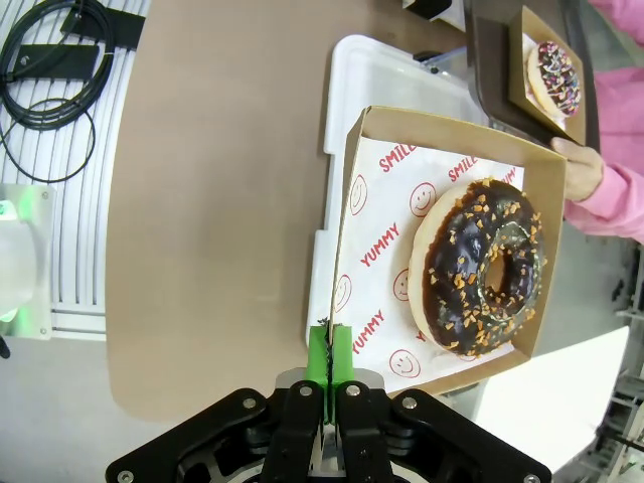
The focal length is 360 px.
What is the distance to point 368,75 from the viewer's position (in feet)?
1.574

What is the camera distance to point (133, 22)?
446 millimetres

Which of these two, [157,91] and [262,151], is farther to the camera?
[262,151]

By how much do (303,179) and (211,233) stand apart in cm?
13.6

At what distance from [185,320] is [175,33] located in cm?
35.7

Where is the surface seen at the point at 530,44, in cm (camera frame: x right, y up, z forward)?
(24.2, 23.9, 32.8)

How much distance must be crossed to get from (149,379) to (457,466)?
42.6cm

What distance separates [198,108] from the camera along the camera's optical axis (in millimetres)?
397

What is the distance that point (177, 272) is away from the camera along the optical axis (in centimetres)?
40.9

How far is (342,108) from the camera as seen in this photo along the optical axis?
459mm

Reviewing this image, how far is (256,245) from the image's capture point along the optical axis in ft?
1.468

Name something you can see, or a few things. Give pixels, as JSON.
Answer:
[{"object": "chocolate donut", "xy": [482, 266]}]

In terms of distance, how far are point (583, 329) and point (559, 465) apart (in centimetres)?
225.5

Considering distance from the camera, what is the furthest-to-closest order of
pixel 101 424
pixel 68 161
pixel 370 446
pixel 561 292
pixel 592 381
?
pixel 561 292 > pixel 101 424 > pixel 592 381 > pixel 68 161 > pixel 370 446

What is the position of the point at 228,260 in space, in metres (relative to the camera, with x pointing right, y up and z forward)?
(-0.114, -0.012, 0.435)

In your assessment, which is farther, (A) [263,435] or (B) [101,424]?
(B) [101,424]

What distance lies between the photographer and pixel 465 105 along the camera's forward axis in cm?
57.2

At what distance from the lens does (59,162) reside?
44.4cm
